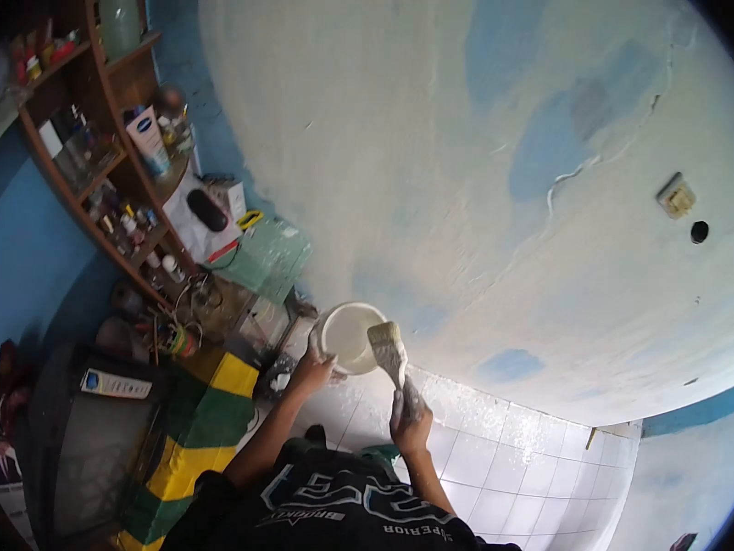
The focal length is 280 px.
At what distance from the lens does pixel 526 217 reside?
486mm

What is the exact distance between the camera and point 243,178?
715mm

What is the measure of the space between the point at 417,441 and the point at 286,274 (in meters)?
0.562

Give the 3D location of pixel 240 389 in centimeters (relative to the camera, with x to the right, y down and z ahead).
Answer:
(-42.8, 38.5, 83.2)

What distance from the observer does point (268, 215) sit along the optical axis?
80.5 cm

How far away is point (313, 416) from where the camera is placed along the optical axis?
123.5 cm

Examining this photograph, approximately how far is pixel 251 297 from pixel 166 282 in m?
0.273

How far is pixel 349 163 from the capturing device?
551mm

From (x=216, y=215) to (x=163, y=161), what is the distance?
10.90 inches

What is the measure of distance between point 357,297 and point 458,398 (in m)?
0.882

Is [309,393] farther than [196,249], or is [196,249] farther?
[196,249]

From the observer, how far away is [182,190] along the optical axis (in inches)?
27.11

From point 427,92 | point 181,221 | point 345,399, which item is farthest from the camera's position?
point 345,399

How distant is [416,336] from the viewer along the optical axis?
3.732ft

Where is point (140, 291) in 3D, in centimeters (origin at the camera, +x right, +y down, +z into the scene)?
(-68.1, 4.1, 64.7)

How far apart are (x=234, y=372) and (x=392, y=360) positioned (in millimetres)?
563

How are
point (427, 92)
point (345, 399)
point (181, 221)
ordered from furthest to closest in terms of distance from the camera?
point (345, 399), point (181, 221), point (427, 92)

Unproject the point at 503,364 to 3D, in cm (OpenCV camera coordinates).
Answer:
(59.2, 37.9, 107.2)

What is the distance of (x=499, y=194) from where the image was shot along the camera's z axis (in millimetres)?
473

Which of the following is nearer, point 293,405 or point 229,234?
point 293,405

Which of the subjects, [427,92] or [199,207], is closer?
[427,92]

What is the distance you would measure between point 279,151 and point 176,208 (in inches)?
15.11

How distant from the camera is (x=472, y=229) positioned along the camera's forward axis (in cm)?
57.2
